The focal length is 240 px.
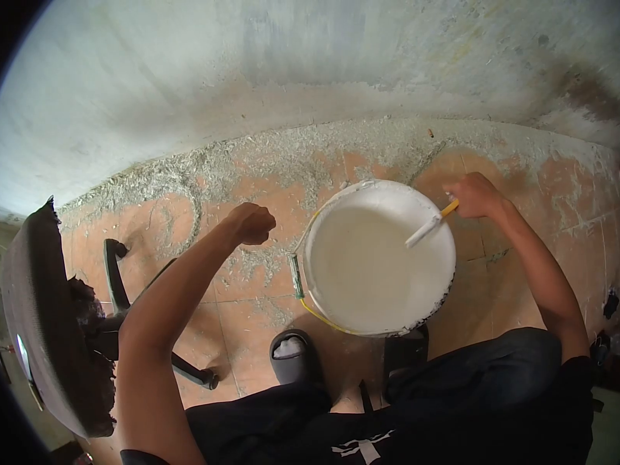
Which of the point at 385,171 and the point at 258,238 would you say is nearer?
the point at 258,238

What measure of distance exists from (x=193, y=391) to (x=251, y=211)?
607mm

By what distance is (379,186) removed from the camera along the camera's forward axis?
424 millimetres

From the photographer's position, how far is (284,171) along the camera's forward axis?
2.109 feet

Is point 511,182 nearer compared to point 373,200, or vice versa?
point 373,200

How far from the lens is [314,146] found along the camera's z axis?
0.653 meters

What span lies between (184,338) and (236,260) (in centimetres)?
30.0

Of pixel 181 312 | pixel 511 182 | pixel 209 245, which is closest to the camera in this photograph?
pixel 181 312

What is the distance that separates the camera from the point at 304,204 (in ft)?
2.058

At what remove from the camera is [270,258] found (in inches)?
23.95

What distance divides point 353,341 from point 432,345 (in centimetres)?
22.8

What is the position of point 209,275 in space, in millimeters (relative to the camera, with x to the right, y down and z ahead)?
(-145, 60, 315)

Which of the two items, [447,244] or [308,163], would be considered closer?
[447,244]

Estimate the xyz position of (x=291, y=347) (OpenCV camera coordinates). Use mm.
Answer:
(-51, 274, 525)

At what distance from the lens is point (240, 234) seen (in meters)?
0.398

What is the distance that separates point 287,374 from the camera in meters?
0.509

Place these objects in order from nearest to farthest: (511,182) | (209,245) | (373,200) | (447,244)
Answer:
(209,245), (447,244), (373,200), (511,182)

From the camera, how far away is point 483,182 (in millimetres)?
332

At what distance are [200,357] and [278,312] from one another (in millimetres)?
289

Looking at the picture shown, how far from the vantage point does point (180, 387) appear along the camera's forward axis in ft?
1.819

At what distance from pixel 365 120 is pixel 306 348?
0.658m

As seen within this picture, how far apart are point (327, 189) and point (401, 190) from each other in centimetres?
24.6

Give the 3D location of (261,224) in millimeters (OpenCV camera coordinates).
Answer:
(-94, -15, 448)
